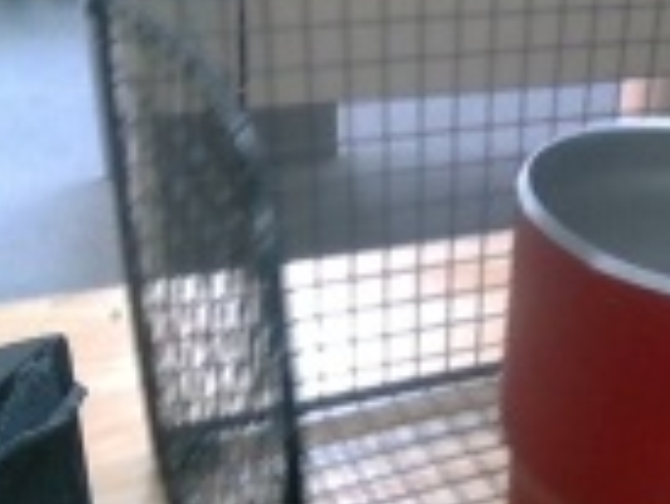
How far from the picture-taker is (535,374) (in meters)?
0.229

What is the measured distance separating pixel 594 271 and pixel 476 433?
0.618ft

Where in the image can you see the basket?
(202, 335)

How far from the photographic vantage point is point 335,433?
38.5 centimetres

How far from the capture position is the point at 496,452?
0.371 metres

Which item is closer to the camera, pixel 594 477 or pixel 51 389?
pixel 51 389

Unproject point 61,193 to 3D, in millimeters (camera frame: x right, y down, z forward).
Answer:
(-512, -105, 2164)

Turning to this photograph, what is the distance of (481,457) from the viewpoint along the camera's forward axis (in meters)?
0.370

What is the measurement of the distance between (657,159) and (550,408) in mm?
70

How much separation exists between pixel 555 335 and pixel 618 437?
0.083ft

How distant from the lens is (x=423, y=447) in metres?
0.377

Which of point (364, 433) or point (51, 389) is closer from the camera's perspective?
point (51, 389)

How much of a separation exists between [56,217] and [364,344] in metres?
1.703

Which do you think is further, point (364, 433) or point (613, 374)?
point (364, 433)

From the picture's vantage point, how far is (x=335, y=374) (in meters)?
0.421

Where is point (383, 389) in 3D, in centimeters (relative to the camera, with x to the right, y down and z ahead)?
(1.9, 5.2, 40.3)

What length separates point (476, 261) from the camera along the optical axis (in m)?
0.503

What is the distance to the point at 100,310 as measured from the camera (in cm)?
46.9
